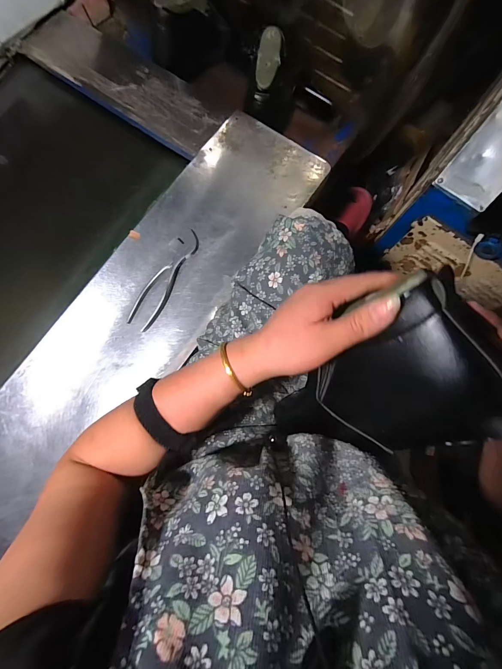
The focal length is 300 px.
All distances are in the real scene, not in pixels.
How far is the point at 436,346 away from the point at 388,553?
0.475ft

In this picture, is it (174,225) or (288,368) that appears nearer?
(288,368)

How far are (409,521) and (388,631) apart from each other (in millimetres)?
77

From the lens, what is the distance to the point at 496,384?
0.213 meters

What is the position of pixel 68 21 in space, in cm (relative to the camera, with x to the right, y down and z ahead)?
(-40.9, -70.2, 68.1)

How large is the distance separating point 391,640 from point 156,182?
27.96 inches

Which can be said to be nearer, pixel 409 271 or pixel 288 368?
pixel 288 368

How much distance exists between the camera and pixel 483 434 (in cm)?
22.7

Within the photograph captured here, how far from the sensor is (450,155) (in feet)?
2.250

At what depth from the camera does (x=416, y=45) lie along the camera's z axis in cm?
46.1

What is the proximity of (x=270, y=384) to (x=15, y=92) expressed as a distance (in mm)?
835

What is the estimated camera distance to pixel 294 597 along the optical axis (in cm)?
17.6

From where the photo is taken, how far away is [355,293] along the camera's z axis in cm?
25.6

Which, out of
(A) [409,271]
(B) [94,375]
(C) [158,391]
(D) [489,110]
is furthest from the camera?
(A) [409,271]

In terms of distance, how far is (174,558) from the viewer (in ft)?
0.635

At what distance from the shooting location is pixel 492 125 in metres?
0.621

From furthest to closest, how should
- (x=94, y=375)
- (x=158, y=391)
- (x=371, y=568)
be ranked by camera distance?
1. (x=94, y=375)
2. (x=158, y=391)
3. (x=371, y=568)

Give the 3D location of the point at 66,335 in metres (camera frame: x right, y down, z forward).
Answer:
(-0.317, 0.002, 0.521)

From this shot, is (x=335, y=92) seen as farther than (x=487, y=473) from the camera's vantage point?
Yes

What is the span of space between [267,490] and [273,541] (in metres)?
0.037

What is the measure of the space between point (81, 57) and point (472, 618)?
1.026 meters

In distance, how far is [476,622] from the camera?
16.1cm

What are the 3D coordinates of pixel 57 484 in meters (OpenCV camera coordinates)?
(-0.172, 0.134, 0.270)
